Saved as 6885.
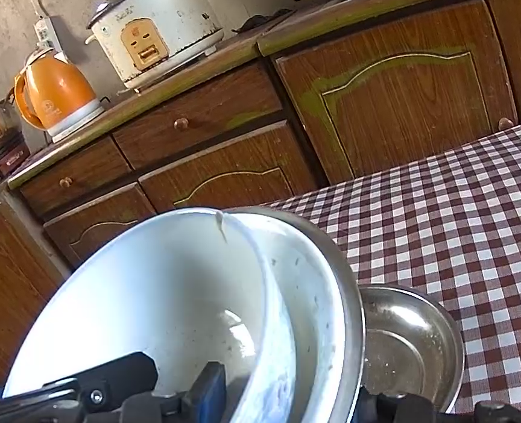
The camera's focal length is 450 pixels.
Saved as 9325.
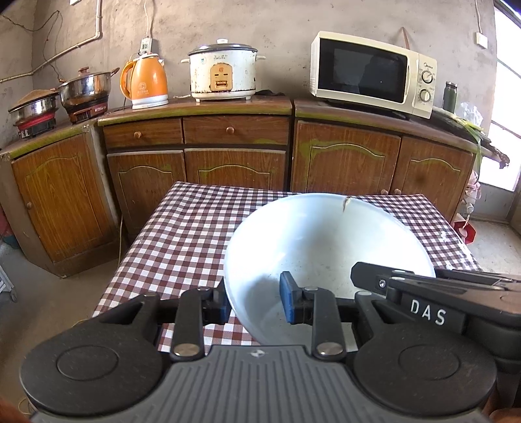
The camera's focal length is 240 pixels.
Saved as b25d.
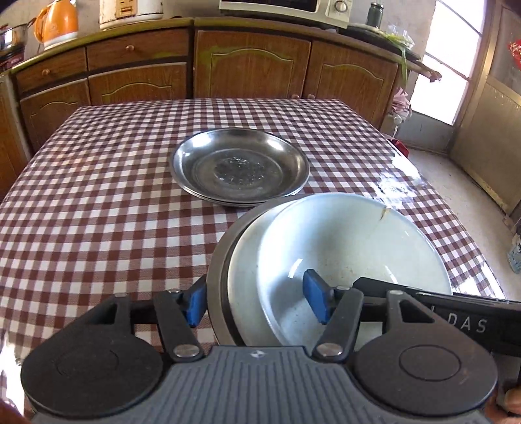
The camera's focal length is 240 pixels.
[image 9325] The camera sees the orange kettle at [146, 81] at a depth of 79.4 cm.
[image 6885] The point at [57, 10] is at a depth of 129.9 cm.
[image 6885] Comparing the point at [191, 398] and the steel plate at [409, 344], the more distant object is the steel plate at [409, 344].
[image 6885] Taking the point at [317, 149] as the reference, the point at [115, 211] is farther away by 22.2 cm.
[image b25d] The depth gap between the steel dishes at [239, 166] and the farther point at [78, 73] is 16.0 cm.
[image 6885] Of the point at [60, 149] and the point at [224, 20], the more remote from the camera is the point at [224, 20].
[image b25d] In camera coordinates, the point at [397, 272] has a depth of 15.3 cm.
